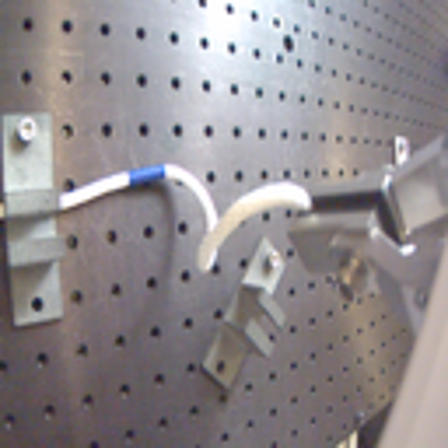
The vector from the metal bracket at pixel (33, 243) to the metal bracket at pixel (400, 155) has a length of 0.405 meters.
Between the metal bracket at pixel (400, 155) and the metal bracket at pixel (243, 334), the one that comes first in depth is the metal bracket at pixel (243, 334).
